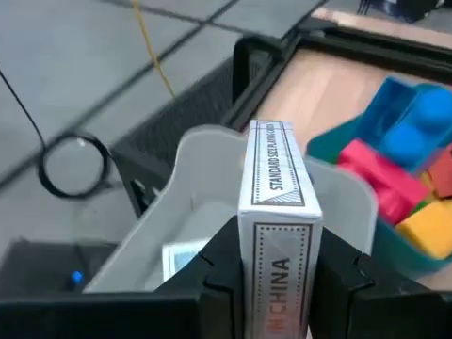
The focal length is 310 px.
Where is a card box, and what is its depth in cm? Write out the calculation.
Pixel: (275, 203)
Edges: (238, 229), (321, 229)
Span in the image = 321 − 238 = 83 px
Real span ≈ 1.9 cm
Depth = focal length × real span / span in the image = 310 × 1.9 / 83 = 7.1 cm
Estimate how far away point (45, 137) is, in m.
1.553
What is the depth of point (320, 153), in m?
0.249
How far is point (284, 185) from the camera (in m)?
0.078
